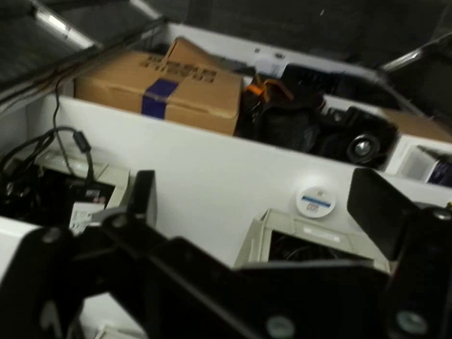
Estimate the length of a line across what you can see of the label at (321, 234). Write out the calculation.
Real size ~ 5.9 cm
Endpoints: (303, 229), (340, 239)
Size in pixels = sqrt((340 - 303)**2 + (239 - 229)**2) = 38 px
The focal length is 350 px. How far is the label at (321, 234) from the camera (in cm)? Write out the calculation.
Distance = focal length * real size / size in pixels = 350 * 5.9 / 38 = 54.3 cm
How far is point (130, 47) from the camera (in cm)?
98.4
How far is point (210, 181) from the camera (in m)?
0.63
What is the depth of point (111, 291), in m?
0.12
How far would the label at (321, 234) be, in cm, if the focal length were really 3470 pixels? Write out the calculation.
Distance = focal length * real size / size in pixels = 3470 * 5.9 / 38 = 538.8 cm
